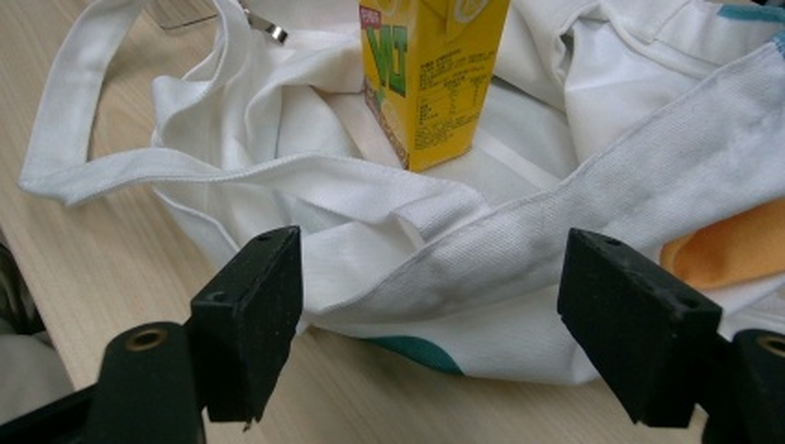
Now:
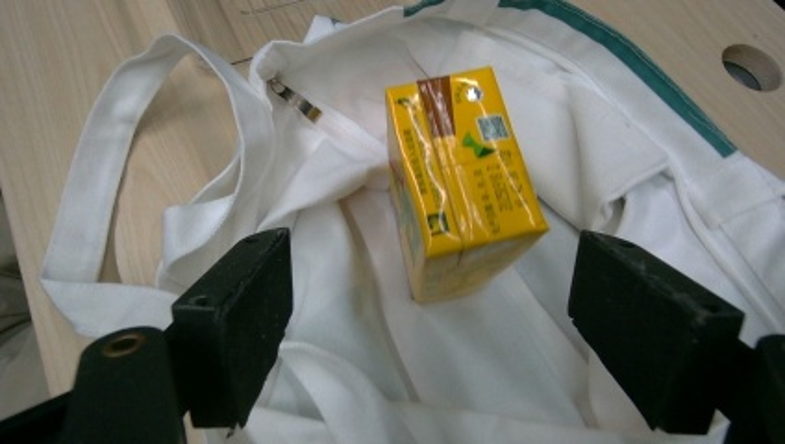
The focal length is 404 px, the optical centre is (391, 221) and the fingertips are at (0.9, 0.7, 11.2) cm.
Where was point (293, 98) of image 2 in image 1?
[260, 23]
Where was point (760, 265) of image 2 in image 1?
[695, 50]
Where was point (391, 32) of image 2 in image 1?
out of view
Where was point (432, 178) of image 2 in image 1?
out of view
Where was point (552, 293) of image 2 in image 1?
[531, 148]
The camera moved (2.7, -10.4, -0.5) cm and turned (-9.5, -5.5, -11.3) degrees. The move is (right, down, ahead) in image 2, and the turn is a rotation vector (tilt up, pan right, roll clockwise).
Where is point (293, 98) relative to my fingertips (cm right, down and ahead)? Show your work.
Same point in image 1: (260, 23)
Lens distortion: small
With the camera's turn undone = (260, 23) rotated by (9.5, 5.5, 11.3) degrees = (341, -83)
Shift in y = -83 − 98 = -181 px
Pixels from centre = -83 − 221 = -304 px
Depth = (focal length × move down − pixels from centre × move ahead) ÷ shift = (404 × (-10.4) − (-304) × (-0.5)) ÷ (-181) = (-4201.6 − 152) ÷ (-181) = -4353.6 ÷ (-181) = 24.1 cm
Right of the camera = (x − centre x) × depth ÷ focal length = (293 − 391) × 24.1 ÷ 404 = -5.8 cm
Down from the camera = (y − centre y) × depth ÷ focal length = (98 − 221) × 24.1 ÷ 404 = -7.3 cm
From the fingertips = (right, down, depth) − fingertips = (-5.8, -7.3, 24.1) − (0.9, 0.7, 11.2) = (-6.7, -8.0, 12.9) cm
Is that point where the fingertips would close? no
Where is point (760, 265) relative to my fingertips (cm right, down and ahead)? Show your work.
Same point in image 1: (695, 50)
Lens distortion: small
With the camera's turn undone = (695, 50) rotated by (9.5, 5.5, 11.3) degrees = (831, 25)
Shift in y = 25 − 265 = -240 px
Pixels from centre = 25 − 221 = -196 px
Depth = (focal length × move down − pixels from centre × move ahead) ÷ shift = (404 × (-10.4) − (-196) × (-0.5)) ÷ (-240) = (-4201.6 − 98) ÷ (-240) = -4299.6 ÷ (-240) = 17.9 cm
Right of the camera ≈ 16.5 cm
Down from the camera ≈ 2.0 cm
From the fingertips = (right, down, depth) − fingertips = (16.5, 2.0, 17.9) − (0.9, 0.7, 11.2) = (15.6, 1.3, 6.7) cm
Is that point where the fingertips would close? no
